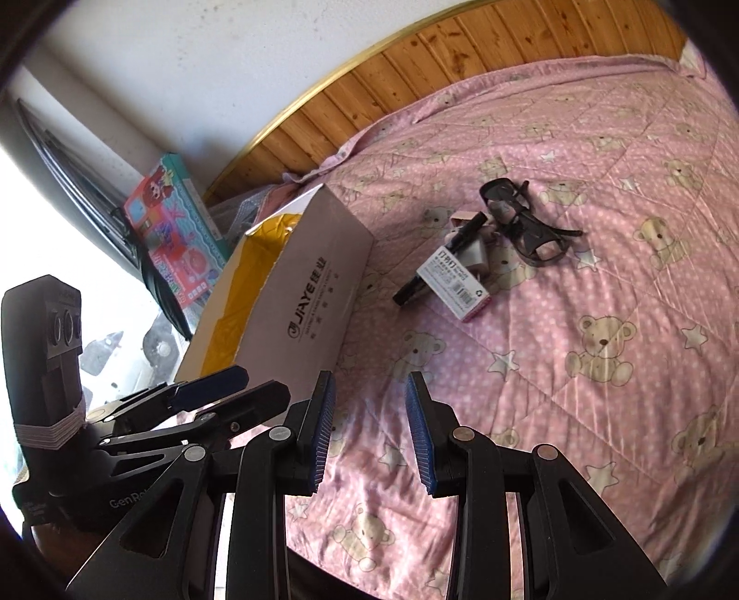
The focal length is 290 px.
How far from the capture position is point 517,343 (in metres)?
0.214

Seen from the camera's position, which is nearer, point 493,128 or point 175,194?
point 493,128

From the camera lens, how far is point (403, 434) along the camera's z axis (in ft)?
0.778

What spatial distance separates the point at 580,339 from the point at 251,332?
11.41 inches

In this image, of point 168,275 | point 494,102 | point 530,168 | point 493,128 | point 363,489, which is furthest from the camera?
point 168,275

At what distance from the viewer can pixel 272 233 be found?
1.558 feet

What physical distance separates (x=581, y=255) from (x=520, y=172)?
16.2 cm

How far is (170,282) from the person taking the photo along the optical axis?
32.99 inches

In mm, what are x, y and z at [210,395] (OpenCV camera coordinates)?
(-105, 61, 166)

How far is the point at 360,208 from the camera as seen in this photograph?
0.512 metres

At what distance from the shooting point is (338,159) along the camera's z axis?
2.287ft

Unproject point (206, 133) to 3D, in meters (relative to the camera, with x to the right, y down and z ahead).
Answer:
(-0.530, -0.573, 0.708)

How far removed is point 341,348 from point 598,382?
0.926 ft

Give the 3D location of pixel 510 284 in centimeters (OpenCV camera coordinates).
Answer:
(13.8, -2.1, 24.8)

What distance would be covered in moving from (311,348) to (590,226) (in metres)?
0.328

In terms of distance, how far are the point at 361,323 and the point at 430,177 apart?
271mm

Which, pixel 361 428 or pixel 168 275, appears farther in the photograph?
pixel 168 275

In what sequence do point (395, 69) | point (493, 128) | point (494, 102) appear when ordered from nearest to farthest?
point (493, 128)
point (494, 102)
point (395, 69)

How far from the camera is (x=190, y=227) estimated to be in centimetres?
76.4

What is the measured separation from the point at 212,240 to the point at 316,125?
467mm

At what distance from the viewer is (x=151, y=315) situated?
11.948 ft

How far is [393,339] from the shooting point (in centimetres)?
30.4

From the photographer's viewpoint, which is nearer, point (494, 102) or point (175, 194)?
point (494, 102)
